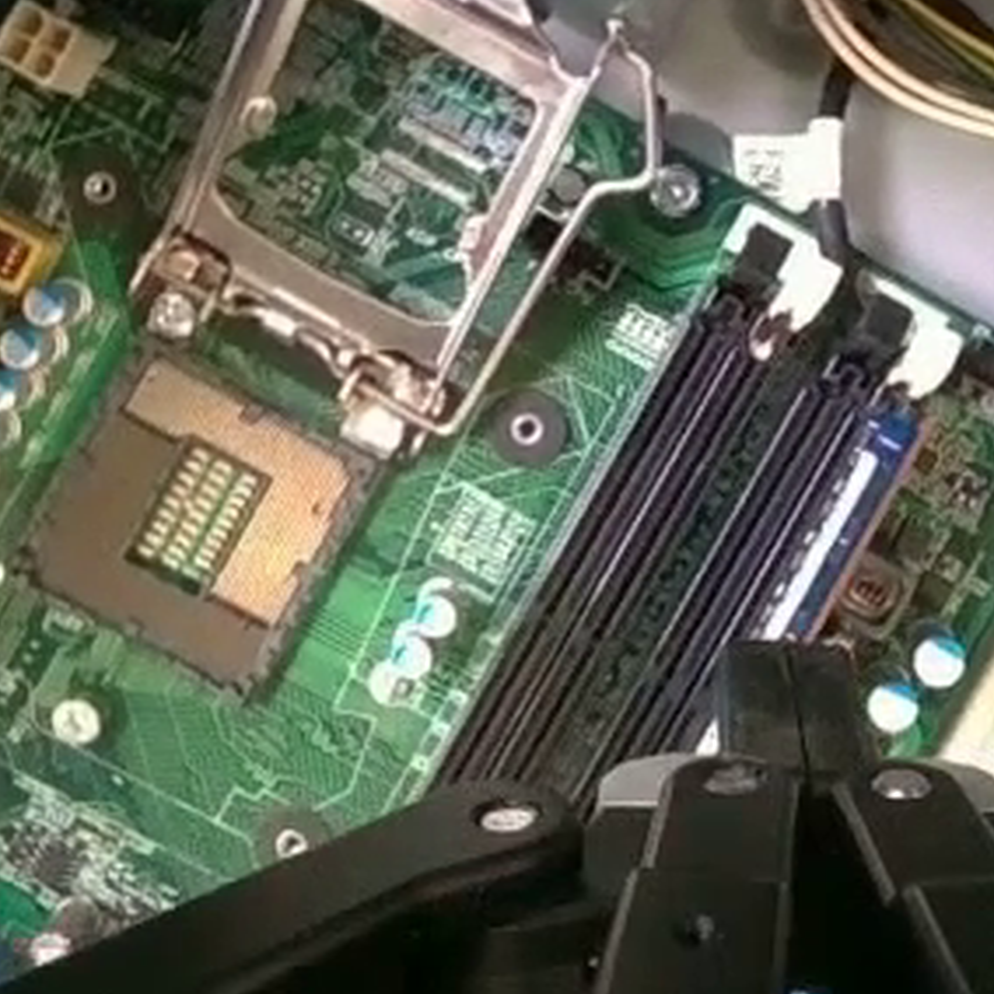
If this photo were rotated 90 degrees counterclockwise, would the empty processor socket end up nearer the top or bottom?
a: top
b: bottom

b

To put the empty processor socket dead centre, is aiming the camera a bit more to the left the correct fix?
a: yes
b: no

a

